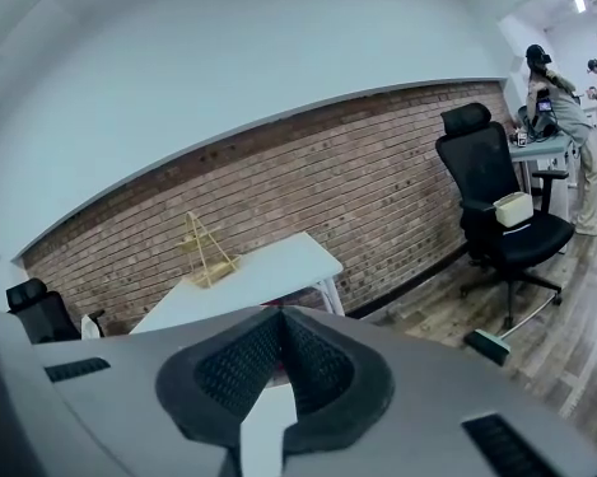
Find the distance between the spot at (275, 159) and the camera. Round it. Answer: Depth: 42 in.
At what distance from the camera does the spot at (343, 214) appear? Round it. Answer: 47 in.
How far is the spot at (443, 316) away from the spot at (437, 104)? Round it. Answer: Around 61 in.
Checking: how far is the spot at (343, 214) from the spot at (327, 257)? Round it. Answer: 23 in or so.
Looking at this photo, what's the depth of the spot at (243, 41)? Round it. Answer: Close to 30 in.
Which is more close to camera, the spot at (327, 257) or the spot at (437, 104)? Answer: The spot at (327, 257) is the nearer one.
